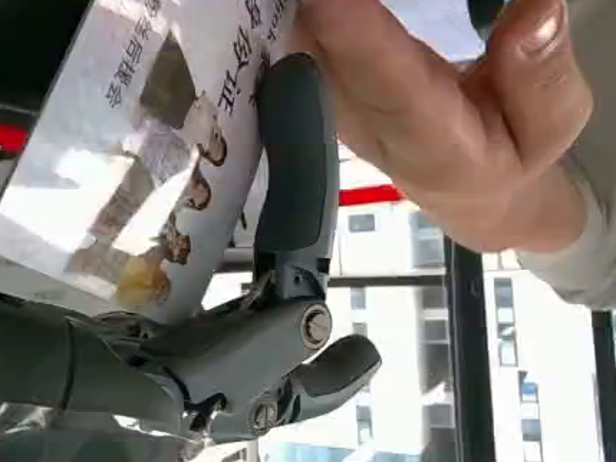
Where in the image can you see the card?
(142, 89)

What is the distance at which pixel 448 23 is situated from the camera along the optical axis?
8.695ft

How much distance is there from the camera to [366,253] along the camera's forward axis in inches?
144.81

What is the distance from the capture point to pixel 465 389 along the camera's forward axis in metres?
3.148

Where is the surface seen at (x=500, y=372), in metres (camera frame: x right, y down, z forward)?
(0.964, 0.710, 3.243)

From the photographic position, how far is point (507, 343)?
3.245m

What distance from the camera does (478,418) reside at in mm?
3127

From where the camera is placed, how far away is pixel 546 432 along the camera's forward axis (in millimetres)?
3126

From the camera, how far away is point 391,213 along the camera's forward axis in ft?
11.948

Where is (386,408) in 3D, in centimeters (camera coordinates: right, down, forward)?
(42.9, 97.9, 354.0)

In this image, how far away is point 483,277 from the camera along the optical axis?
10.639 ft
